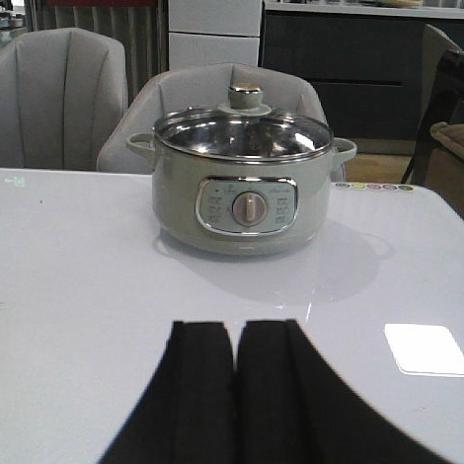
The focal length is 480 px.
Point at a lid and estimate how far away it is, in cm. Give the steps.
Position in the image: (243, 130)
Edge pixels: (169, 114), (332, 134)
Size in pixels = √((332 − 169)² + (134 − 114)²) = 164 px
True size ≈ 22.3 cm
Depth = focal length × true size ÷ size in pixels = 480 × 22.3 ÷ 164 = 65.3 cm
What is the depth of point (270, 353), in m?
0.106
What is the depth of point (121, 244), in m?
0.651
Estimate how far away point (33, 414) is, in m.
0.397
